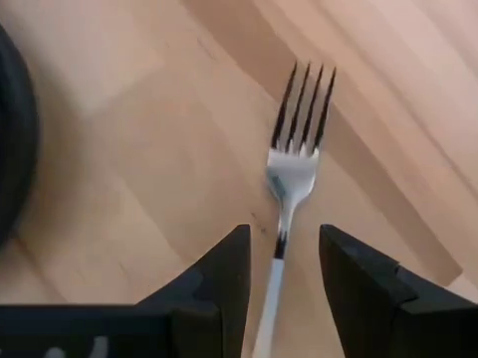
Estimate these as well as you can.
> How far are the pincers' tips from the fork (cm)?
5.0 centimeters
